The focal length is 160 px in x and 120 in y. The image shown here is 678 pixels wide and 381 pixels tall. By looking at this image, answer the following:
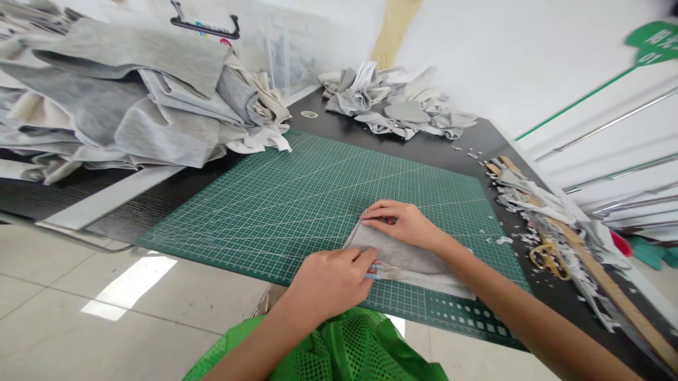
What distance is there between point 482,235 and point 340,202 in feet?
1.029

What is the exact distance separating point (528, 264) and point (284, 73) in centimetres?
94.2

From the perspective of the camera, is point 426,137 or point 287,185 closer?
point 287,185

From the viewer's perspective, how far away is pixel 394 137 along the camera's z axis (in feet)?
1.974

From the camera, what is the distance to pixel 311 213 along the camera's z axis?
0.301 meters

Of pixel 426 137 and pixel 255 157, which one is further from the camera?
pixel 426 137

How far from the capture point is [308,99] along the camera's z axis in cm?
83.3

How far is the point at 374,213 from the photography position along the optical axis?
27.5 cm

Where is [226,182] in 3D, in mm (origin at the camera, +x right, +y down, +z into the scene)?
(-212, -18, 315)

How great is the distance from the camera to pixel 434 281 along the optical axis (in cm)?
23.9

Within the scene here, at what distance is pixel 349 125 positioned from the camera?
640mm

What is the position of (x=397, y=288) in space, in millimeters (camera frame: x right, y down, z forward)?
(90, 194, 238)

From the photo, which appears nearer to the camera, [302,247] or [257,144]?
[302,247]

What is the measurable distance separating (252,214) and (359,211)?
0.195 meters

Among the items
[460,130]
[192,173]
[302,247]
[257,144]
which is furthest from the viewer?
[460,130]

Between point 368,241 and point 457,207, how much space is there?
0.860ft

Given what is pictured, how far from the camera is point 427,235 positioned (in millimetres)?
235

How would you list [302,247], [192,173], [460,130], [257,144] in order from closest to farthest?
[302,247], [192,173], [257,144], [460,130]

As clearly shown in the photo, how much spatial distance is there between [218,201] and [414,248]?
1.167 ft

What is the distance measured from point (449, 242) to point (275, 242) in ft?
0.842

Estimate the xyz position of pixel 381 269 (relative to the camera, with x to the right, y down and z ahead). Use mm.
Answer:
(63, 147, 223)

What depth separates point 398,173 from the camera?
1.412 feet

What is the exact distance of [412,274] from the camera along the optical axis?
238mm
